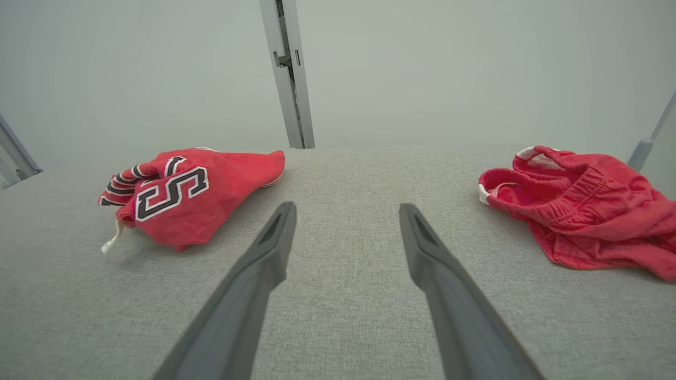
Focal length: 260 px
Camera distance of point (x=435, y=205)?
The depth is 28.7 cm.
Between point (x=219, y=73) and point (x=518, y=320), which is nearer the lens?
Point (x=518, y=320) sits closer.
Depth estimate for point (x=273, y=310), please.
About 20.1 cm from the camera.
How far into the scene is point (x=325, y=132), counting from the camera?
About 75.1 cm.
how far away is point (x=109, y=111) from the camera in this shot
Maybe 76.7 cm.
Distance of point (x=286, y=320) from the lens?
Around 19.4 cm.
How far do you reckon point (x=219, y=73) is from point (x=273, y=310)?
It's about 67.9 cm.
